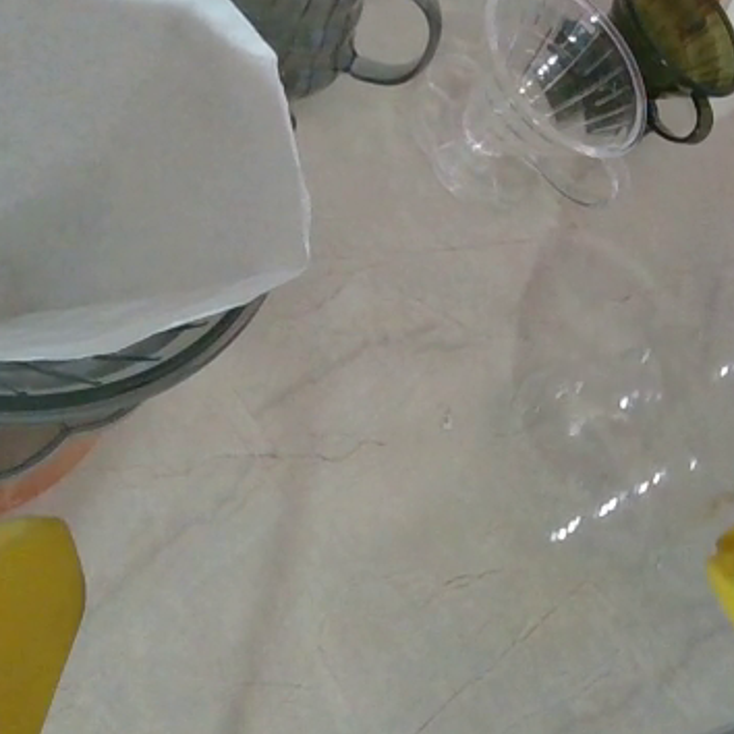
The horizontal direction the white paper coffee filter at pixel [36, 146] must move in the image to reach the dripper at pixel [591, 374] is right.
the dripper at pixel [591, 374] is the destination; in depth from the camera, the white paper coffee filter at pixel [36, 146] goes farther
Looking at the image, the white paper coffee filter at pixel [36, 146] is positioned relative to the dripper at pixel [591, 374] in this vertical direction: up.
